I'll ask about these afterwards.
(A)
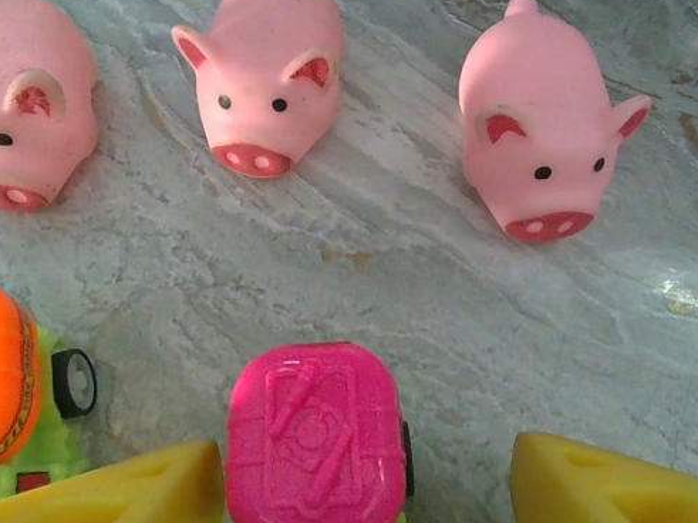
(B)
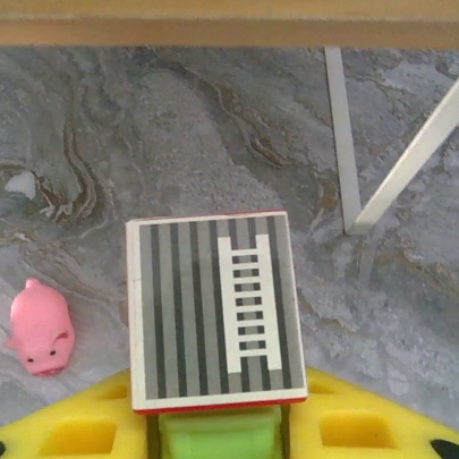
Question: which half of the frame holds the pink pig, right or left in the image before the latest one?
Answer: Right.

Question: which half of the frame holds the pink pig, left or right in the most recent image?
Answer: Left.

